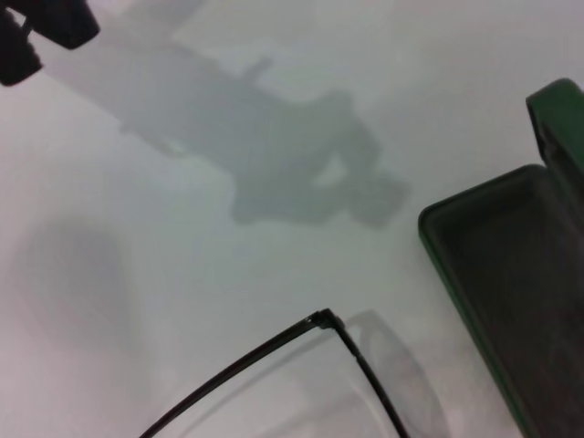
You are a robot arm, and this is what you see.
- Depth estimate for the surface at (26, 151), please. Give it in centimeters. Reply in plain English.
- From the viewpoint of this photo, the surface at (26, 151) is 34.9 cm away.
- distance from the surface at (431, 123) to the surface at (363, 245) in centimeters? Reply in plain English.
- Straight-line distance, the surface at (431, 123) to the surface at (363, 245): 8.3 cm.
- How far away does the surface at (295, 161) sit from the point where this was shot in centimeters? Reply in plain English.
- The distance from the camera to the surface at (295, 161) is 30.9 cm.
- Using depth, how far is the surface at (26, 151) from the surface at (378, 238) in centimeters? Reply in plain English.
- The estimated distance from the surface at (378, 238) to the surface at (26, 151) is 22.8 cm.
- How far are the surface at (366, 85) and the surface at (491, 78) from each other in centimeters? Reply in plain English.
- From the surface at (366, 85) to the surface at (491, 78) it is 7.0 cm.
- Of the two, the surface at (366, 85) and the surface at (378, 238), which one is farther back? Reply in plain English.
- Ranking the surface at (366, 85) and the surface at (378, 238) by depth, the farther comes out as the surface at (366, 85).
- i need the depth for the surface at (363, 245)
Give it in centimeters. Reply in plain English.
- The surface at (363, 245) sits 28.3 cm from the camera.
